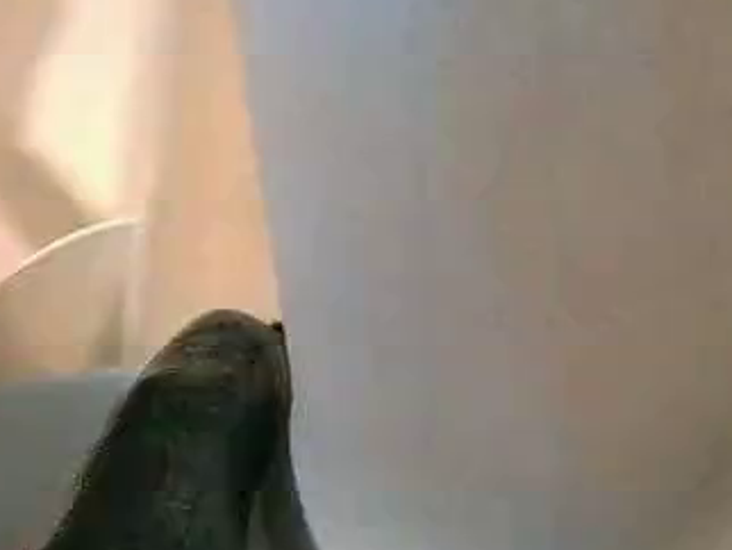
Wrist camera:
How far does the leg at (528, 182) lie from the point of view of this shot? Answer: It's 4.8 centimeters away.
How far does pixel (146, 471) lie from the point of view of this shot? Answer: Roughly 7.5 centimeters from the viewpoint.
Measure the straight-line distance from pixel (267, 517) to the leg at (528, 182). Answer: 4.6 centimeters
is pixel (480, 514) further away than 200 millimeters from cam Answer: No.
